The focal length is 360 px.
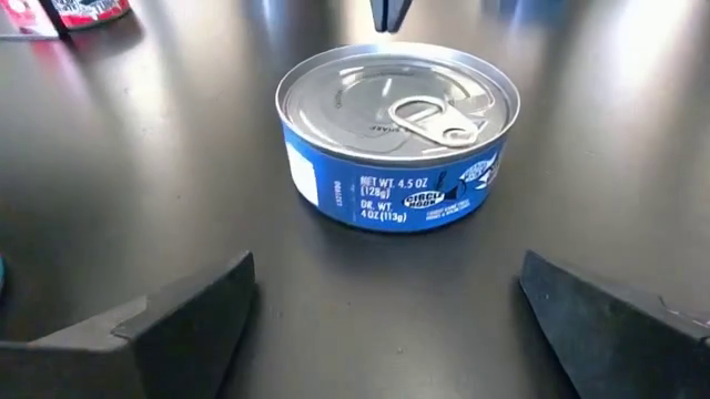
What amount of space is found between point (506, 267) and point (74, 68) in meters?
0.276

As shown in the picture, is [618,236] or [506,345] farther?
[618,236]

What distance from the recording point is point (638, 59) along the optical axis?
0.216 meters

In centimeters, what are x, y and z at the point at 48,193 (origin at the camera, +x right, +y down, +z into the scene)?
(-12.6, -0.4, 14.5)

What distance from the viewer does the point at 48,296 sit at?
4.41 inches

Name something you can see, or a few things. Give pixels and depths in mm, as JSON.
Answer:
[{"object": "blue-labelled tuna can", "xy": [396, 140], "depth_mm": 112}]

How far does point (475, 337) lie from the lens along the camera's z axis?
0.100 metres

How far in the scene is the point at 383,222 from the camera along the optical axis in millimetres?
122

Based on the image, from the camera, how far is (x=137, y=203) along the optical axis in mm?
139

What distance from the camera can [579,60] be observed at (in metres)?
0.217

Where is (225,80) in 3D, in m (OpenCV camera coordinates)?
(-0.078, -0.072, 0.210)

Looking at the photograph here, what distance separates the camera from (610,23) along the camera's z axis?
0.257 metres

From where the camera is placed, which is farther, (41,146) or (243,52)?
(243,52)

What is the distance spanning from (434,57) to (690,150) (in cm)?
11.9

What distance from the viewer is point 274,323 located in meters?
0.104

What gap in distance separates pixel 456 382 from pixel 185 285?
0.071m

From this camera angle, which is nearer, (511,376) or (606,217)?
(511,376)

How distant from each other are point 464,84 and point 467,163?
0.139ft
